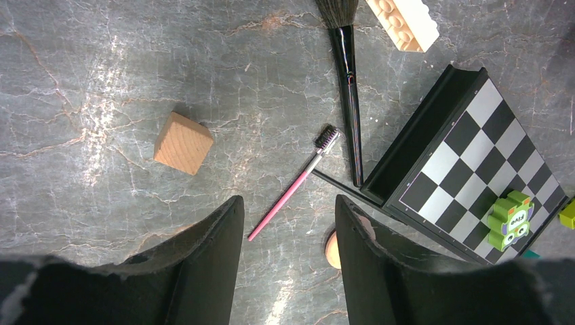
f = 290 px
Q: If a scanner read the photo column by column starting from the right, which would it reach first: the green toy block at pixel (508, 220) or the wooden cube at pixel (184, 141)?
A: the green toy block
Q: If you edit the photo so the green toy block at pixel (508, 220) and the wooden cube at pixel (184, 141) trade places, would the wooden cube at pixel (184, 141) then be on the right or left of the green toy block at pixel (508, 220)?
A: right
